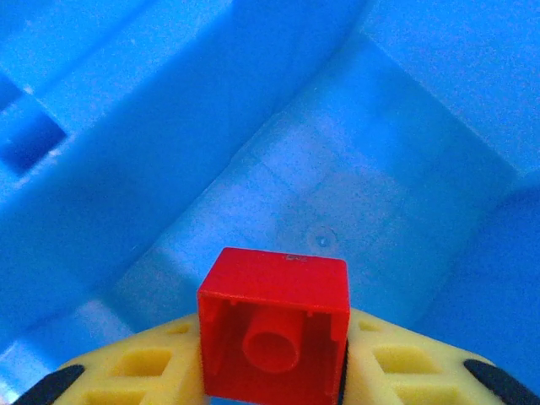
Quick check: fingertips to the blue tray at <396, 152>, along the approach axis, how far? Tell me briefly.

0.109 m ahead.

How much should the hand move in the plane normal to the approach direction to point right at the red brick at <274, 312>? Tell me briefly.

Correction is 0.000 m to the right and 0.019 m up.

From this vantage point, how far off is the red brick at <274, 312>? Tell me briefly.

0.072 m.

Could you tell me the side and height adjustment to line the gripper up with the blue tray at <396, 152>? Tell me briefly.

Go 0.070 m to the right and 0.017 m up.

